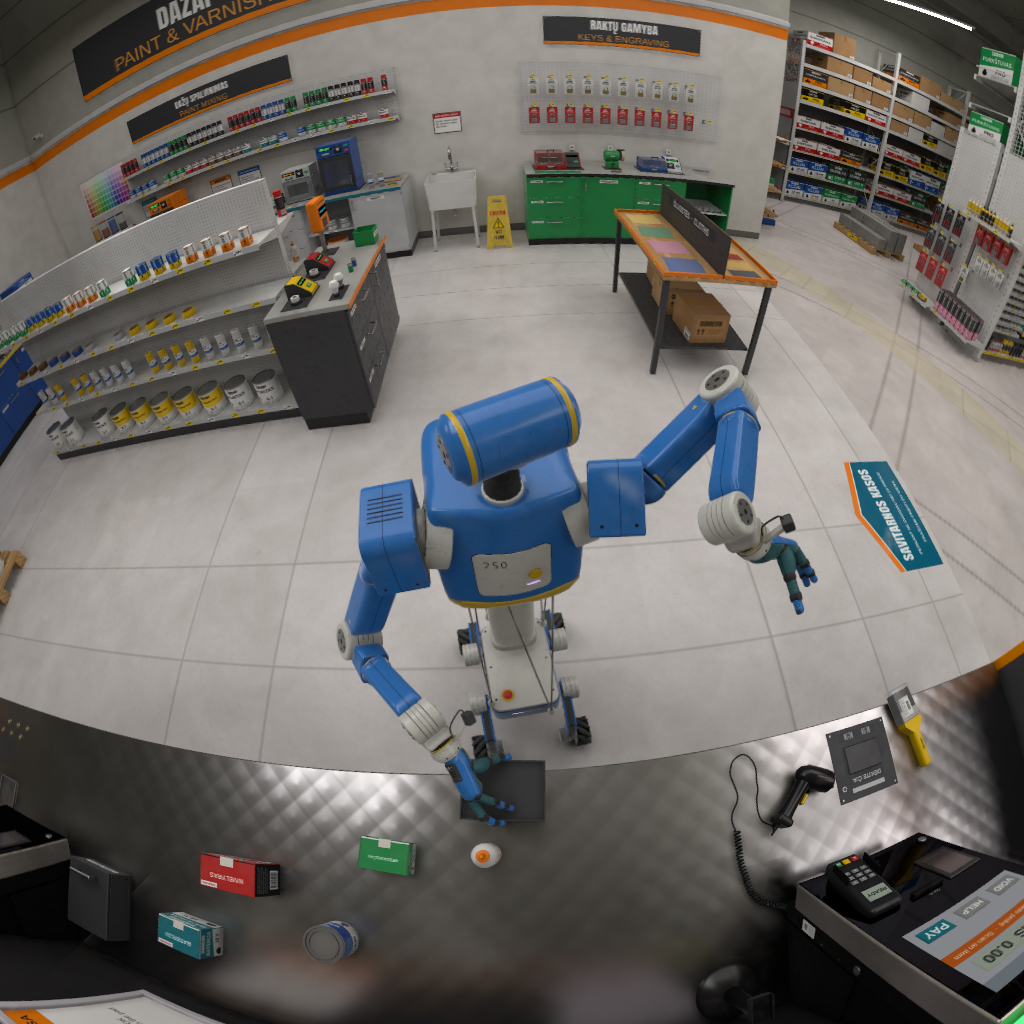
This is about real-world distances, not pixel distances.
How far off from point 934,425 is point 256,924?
5.013 meters

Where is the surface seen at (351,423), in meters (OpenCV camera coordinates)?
(-1.086, -0.599, 3.128)

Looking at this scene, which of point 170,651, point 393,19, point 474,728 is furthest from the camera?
point 393,19

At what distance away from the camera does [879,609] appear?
2.059 m

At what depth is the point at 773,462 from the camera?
2745 millimetres

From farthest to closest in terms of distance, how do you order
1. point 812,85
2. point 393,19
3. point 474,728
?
point 812,85, point 393,19, point 474,728

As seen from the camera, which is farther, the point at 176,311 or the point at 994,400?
the point at 994,400

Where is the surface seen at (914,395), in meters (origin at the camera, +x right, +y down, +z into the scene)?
(3.595, -1.040, 3.202)

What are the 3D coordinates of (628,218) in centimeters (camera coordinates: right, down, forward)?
(97.2, -244.9, 346.3)

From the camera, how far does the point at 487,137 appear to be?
4.442 metres

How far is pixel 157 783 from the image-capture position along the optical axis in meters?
0.925

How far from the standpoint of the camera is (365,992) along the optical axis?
646 mm

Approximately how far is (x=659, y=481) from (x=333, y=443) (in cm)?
261.9

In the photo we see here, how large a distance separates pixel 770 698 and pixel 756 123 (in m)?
6.326

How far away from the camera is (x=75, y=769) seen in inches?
35.70

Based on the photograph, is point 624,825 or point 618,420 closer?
point 624,825

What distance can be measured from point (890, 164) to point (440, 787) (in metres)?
12.279

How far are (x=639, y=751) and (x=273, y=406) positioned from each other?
3.131 m

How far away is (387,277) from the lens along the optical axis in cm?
335.5

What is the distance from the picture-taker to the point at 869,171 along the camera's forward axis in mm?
6238

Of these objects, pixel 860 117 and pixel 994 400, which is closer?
pixel 994 400

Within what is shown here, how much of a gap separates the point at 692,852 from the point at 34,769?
1.979m

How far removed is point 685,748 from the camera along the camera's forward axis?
177.2 cm
